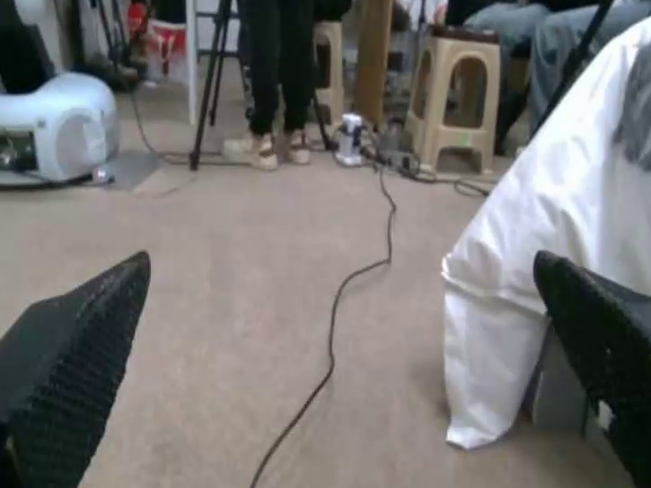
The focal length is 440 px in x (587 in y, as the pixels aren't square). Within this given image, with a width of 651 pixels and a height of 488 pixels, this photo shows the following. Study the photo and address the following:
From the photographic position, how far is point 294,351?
3.003 ft

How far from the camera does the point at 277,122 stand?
6.047 feet

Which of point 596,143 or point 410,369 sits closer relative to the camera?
point 596,143

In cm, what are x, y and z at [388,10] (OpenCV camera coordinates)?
(32.1, -91.1, 230.6)

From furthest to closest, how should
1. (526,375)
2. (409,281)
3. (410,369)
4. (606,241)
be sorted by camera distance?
(409,281) > (410,369) > (526,375) > (606,241)

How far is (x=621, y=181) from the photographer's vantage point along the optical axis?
1.986 feet

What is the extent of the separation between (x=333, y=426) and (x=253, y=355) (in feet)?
0.711

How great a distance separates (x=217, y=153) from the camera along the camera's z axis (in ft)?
6.135

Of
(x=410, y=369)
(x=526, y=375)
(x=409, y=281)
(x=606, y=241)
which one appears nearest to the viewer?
(x=606, y=241)

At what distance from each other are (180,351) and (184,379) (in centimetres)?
7.4

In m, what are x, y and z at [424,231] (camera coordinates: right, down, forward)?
(0.322, -0.029, 1.459)

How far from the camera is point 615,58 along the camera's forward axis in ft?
2.100

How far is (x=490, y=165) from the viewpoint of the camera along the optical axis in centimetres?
199.9

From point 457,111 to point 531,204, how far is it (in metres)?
1.434

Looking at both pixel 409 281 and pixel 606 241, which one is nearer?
pixel 606 241

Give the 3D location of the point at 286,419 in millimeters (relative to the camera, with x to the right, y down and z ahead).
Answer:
(-70, 234, 767)

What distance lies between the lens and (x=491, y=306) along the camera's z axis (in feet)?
2.372

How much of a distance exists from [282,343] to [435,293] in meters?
0.445

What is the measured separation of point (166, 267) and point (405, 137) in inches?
53.47

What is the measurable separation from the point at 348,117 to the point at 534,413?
4.467ft

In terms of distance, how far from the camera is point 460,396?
0.766m

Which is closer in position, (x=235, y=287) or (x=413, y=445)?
(x=413, y=445)

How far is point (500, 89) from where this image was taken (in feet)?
6.737
